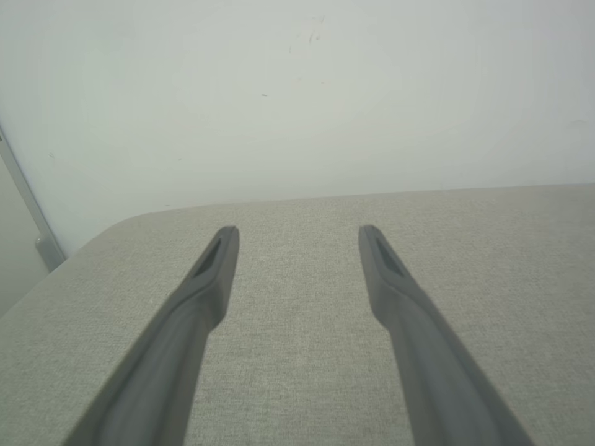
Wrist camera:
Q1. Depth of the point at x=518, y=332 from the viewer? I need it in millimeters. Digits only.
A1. 237

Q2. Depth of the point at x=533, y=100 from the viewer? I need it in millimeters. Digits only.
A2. 577

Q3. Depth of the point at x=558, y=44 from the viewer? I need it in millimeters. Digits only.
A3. 527

